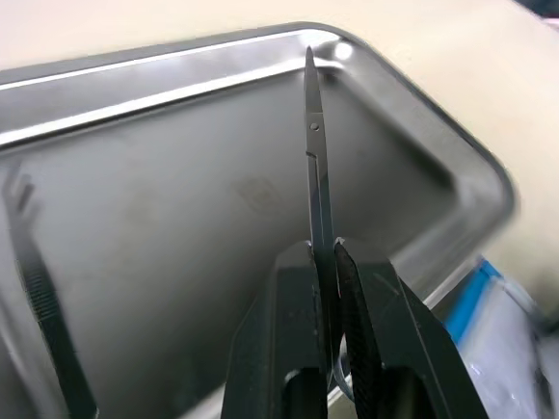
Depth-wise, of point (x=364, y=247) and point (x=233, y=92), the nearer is point (x=364, y=247).
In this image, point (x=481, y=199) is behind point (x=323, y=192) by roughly 15.2 cm.
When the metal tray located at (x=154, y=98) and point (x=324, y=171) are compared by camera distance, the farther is the metal tray located at (x=154, y=98).
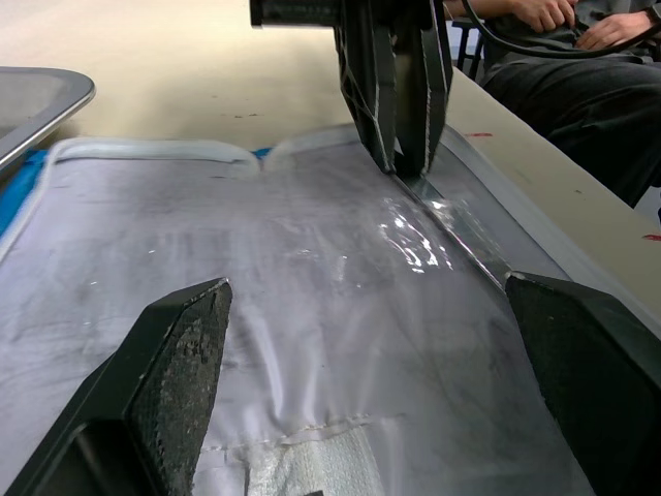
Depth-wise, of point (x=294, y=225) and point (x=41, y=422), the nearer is point (x=41, y=422).
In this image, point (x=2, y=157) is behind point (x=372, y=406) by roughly 5.4 cm.
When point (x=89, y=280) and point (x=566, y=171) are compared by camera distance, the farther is point (x=566, y=171).
